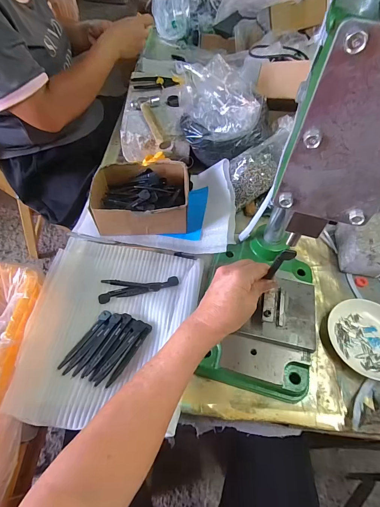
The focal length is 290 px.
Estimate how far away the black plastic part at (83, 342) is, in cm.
42.5
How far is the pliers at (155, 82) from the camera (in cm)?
67.1
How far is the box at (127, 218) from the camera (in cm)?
54.1
